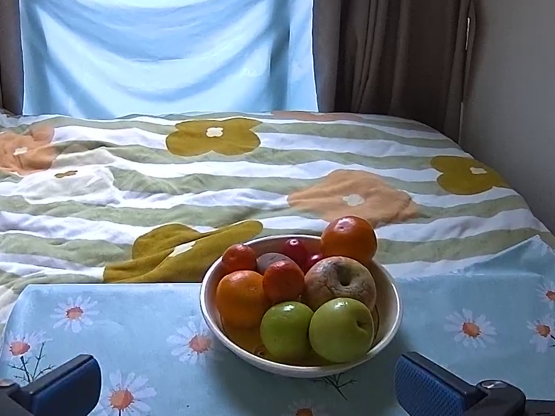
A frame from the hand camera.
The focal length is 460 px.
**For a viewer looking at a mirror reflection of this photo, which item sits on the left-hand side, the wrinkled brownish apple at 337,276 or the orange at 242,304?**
The wrinkled brownish apple.

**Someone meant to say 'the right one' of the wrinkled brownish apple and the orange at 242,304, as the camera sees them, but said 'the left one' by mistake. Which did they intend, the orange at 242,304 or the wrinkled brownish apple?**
The wrinkled brownish apple.

